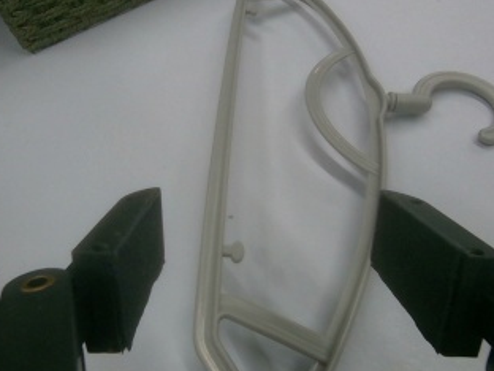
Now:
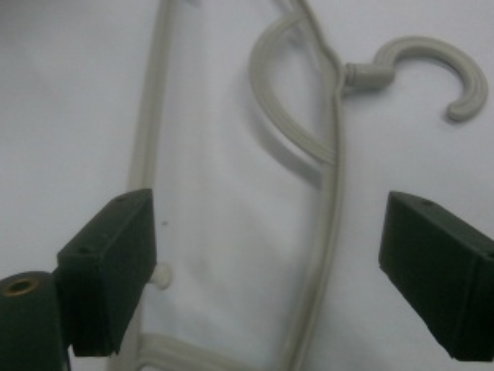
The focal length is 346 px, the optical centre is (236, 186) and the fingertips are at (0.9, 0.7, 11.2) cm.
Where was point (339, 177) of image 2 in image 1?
[382, 186]
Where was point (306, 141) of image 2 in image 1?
[353, 155]
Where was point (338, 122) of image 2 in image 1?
[381, 141]
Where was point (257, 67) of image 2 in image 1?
[311, 93]
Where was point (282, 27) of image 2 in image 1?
[332, 61]
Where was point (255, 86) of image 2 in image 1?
[310, 107]
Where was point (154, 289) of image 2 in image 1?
[230, 261]
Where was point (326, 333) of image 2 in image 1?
[369, 312]
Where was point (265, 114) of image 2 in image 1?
[318, 131]
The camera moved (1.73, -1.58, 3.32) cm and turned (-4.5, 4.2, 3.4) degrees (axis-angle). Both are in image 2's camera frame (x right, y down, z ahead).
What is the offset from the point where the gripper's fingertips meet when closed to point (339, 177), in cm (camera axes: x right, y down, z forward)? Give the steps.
Same point in image 1: (382, 186)
Lens distortion: small
With the camera's turn undone = (382, 186) rotated by (4.5, -4.2, -3.4) degrees = (352, 151)
Parallax in y = 151 - 177 = -26 px
Pixels from centre = 151 - 186 = -35 px
Depth = (focal length · move down - pixels from centre · move ahead) / parallax = (346 · (-1.58) - (-35) · 3.32) / (-26) = (-546.68 - (-116.2)) / (-26) = -430.48 / (-26) = 16.6 cm
Right of the camera = (x - centre x) · depth / focal length = (339 - 236) · 16.6 / 346 = 4.9 cm
Down from the camera = (y - centre y) · depth / focal length = (177 - 186) · 16.6 / 346 = -0.4 cm
Offset = (right, down, depth) - fingertips = (4.9, -0.4, 16.6) - (0.9, 0.7, 11.2) = (4.0, -1.1, 5.4) cm
If I closed now, would that point be between the fingertips? no
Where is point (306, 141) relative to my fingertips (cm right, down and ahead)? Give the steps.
Same point in image 1: (353, 155)
Lens distortion: small
With the camera's turn undone = (353, 155) rotated by (4.5, -4.2, -3.4) degrees = (324, 122)
Parallax in y = 122 - 141 = -19 px
Pixels from centre = 122 - 186 = -64 px
Depth = (focal length · move down - pixels from centre · move ahead) / parallax = (346 · (-1.58) - (-64) · 3.32) / (-19) = (-546.68 - (-212.48)) / (-19) = -334.2 / (-19) = 17.6 cm
Right of the camera = (x - centre x) · depth / focal length = (306 - 236) · 17.6 / 346 = 3.6 cm
Down from the camera = (y - centre y) · depth / focal length = (141 - 186) · 17.6 / 346 = -2.3 cm
Offset = (right, down, depth) - fingertips = (3.6, -2.3, 17.6) - (0.9, 0.7, 11.2) = (2.7, -3.0, 6.4) cm
If I closed now, would that point be between the fingertips? no
